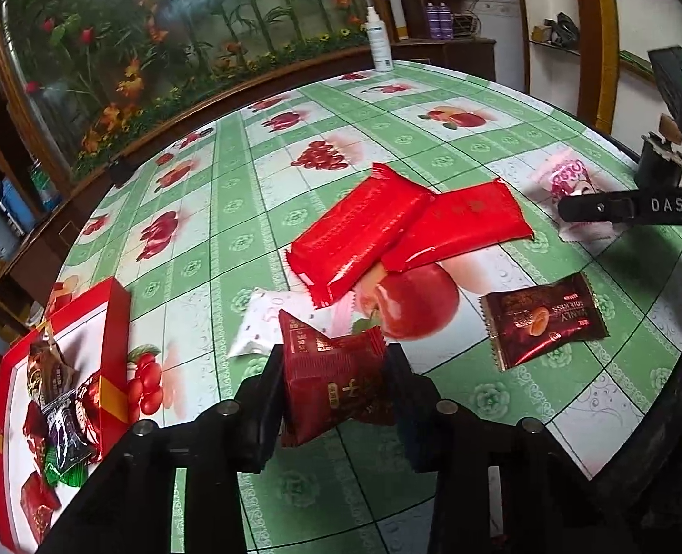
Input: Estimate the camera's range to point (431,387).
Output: Roughly 3.3 inches
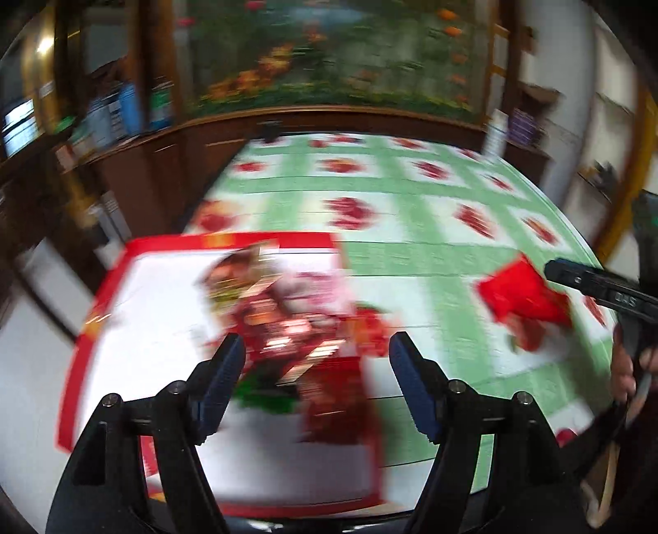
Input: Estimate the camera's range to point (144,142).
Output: Roughly 40.5 inches
